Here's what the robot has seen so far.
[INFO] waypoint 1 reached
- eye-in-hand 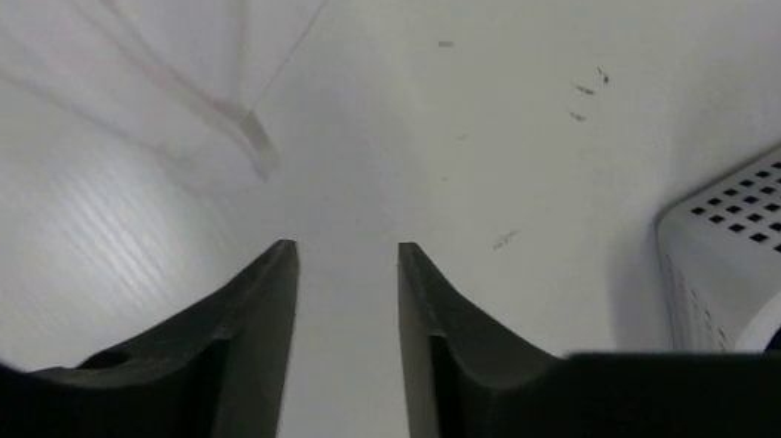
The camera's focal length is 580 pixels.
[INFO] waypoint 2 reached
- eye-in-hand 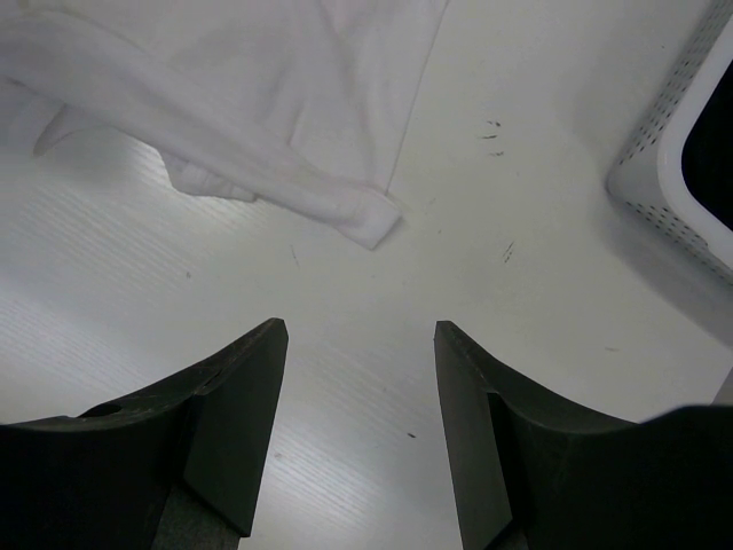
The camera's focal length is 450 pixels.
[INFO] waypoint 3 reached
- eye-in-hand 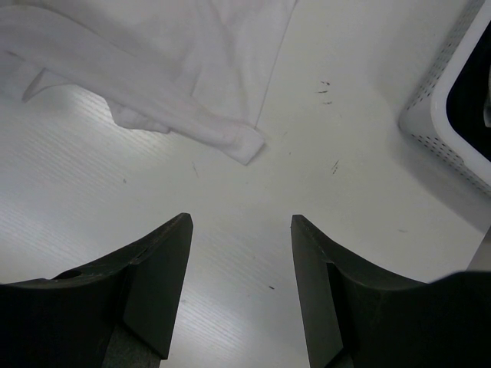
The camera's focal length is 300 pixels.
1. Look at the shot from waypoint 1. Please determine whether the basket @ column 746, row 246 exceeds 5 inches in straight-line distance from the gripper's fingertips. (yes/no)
Yes.
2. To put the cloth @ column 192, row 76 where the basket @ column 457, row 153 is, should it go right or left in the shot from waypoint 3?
Right.
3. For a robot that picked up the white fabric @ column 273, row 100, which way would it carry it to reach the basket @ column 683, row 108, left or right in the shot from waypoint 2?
Right.
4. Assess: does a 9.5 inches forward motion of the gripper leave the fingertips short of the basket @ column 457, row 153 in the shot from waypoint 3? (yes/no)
No.
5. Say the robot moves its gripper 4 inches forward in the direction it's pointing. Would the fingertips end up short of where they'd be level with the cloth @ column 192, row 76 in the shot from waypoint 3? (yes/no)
Yes.
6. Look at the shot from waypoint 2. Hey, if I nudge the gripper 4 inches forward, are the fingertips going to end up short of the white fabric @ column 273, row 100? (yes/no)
Yes.
